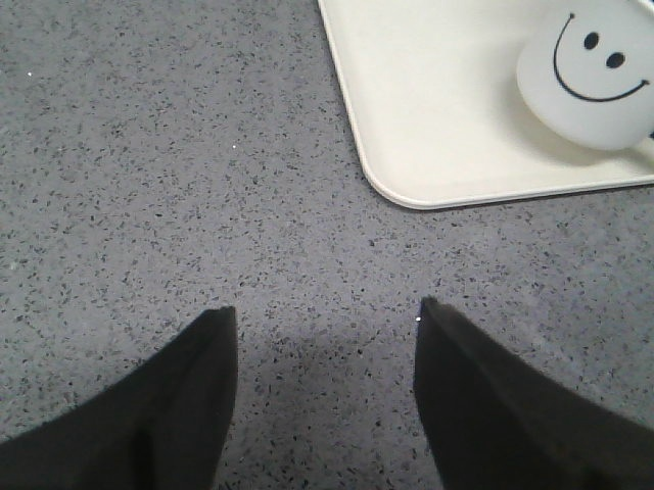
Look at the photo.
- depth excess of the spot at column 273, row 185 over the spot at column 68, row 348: 0.054 m
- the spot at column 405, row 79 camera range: 0.334 m
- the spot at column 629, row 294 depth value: 0.273 m
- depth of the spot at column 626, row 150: 0.320 m
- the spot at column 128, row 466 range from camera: 0.067 m
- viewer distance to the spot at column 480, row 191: 0.295 m
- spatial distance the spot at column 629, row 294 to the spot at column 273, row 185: 0.203 m
